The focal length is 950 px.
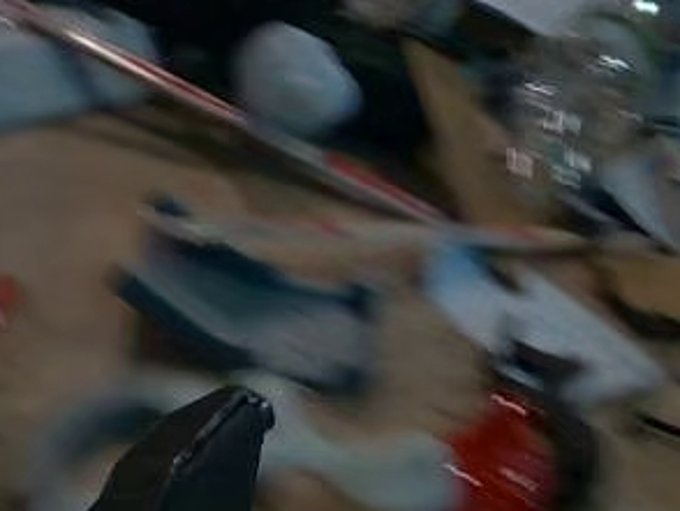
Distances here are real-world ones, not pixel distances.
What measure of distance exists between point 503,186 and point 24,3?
210 mm

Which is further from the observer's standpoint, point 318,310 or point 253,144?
point 253,144

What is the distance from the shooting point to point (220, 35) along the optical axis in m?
0.426

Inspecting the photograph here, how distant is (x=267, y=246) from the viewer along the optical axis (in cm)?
30.5

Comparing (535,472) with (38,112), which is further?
(38,112)

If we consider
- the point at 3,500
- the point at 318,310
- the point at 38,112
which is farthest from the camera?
the point at 38,112

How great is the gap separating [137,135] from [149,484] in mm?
308

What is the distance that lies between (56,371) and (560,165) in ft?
0.787

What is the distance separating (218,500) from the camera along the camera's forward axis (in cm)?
9.4

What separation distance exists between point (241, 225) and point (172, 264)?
3.9cm

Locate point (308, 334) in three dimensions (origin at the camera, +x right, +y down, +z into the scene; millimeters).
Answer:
(-8, 23, 277)

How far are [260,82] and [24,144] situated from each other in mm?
91

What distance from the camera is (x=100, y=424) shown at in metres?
0.231

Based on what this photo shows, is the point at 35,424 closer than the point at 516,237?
Yes

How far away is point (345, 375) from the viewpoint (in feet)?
0.876

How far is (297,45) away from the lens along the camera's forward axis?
0.392m

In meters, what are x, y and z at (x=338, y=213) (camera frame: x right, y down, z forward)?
(0.001, -0.016, 0.365)

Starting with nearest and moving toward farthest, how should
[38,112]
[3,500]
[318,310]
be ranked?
[3,500] < [318,310] < [38,112]

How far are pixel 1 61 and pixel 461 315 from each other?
0.662 feet

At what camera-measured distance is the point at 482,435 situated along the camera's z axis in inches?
10.29

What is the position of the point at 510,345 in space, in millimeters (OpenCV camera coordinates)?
(55, 29, 302)

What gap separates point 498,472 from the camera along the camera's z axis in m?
0.251

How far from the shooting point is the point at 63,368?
258mm
